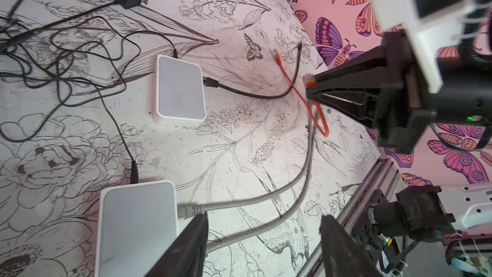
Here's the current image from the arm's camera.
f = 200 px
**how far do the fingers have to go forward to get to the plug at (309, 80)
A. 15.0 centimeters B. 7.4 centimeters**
A

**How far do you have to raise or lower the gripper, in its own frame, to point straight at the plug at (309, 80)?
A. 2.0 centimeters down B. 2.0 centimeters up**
B

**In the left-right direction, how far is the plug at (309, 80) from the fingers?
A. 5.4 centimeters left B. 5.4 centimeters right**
B

